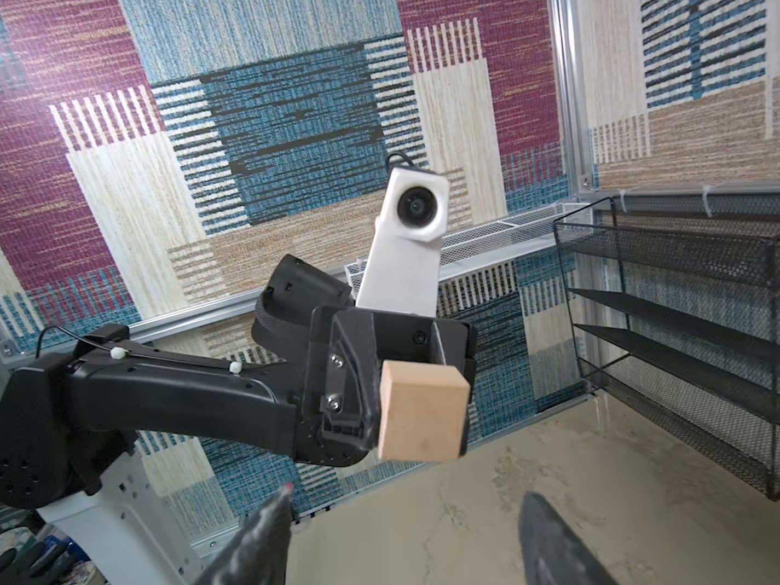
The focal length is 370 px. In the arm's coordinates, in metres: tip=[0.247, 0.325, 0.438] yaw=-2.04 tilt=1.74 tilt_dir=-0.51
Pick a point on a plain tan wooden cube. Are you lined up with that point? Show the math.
Plain tan wooden cube: at (424, 393)
Spot straight below the gripper: below the picture
Gap right in the picture: about 0.011 m
Gap up in the picture: about 0.039 m
Picture right, in the arm's axes = (cos(yaw), sin(yaw)) = (cos(-2.04), sin(-2.04)) = (-0.452, -0.892)
Picture up, in the arm's axes = (-sin(yaw), cos(yaw)) = (0.892, -0.452)
Move = gap right * picture right + gap up * picture up = 0.011 * (-0.452, -0.892) + 0.039 * (0.892, -0.452) = (0.030, -0.027) m
Target = tip + move = (0.247, 0.325) + (0.030, -0.027) = (0.277, 0.298) m
Distance to move = sqrt(0.030^2 + (-0.027)^2) = 0.040 m
Lined up (within 0.02 m)? 0.040 >= 0.02, so no
